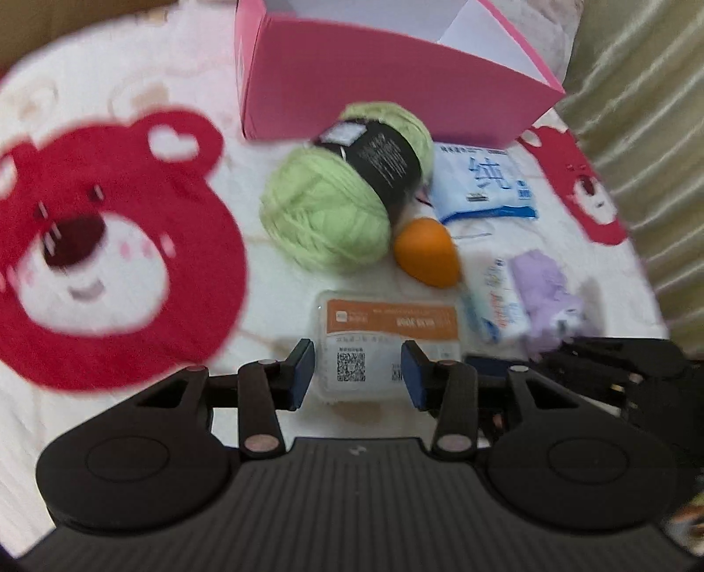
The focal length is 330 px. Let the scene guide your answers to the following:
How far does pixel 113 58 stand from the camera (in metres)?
0.186

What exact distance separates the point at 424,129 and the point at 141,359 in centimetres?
21.1

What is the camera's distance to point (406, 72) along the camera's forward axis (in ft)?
0.604

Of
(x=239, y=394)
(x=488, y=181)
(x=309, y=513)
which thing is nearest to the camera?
(x=309, y=513)

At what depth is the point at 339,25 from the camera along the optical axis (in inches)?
5.39

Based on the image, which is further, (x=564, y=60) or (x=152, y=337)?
(x=564, y=60)

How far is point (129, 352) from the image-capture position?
0.458ft

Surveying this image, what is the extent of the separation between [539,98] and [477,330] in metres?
0.213

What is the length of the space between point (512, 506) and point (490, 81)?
25.7 centimetres

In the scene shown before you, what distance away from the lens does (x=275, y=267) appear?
0.627 feet

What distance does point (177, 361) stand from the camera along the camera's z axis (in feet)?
0.489

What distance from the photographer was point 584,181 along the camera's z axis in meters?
0.376

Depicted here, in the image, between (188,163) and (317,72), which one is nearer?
(317,72)

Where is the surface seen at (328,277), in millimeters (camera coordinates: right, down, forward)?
(-16, 4, 200)

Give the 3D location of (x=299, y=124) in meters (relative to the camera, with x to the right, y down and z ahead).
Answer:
(-0.039, -0.103, 0.213)

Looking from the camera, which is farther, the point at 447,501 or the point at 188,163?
the point at 188,163

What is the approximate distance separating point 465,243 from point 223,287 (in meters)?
0.179

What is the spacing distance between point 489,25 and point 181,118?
350 millimetres

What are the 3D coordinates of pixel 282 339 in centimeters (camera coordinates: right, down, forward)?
(-4.0, 3.7, 17.6)

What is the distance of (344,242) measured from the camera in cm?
15.9

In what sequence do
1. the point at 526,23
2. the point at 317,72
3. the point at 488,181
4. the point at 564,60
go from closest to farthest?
the point at 317,72
the point at 488,181
the point at 526,23
the point at 564,60

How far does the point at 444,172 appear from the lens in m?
0.252

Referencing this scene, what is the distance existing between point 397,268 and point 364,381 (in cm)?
9.7
